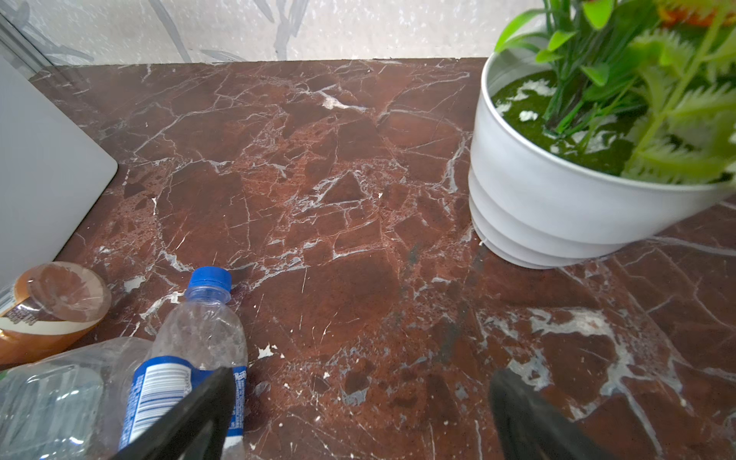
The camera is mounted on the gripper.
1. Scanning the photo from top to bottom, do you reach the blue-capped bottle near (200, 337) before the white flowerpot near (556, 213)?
No
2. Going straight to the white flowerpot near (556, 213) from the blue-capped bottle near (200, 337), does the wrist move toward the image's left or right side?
Right
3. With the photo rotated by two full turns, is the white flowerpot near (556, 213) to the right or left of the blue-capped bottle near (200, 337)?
Right
